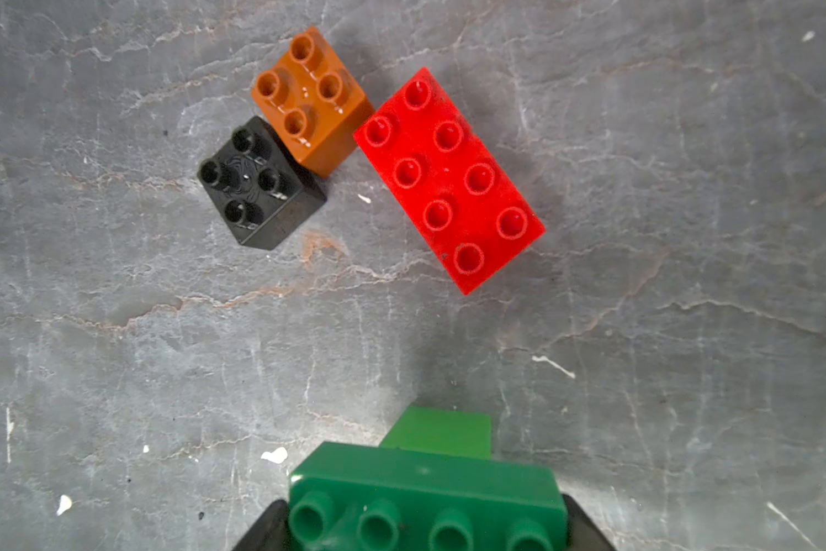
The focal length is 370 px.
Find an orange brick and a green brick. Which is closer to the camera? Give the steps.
Orange brick: pixel (316, 105), depth: about 12.8 cm
Green brick: pixel (429, 538), depth: about 7.9 cm
Compare the depths: 7.9 < 12.8
Closer to the camera: green brick
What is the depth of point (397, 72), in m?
0.14
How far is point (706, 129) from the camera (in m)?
0.12
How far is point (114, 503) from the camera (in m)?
0.17
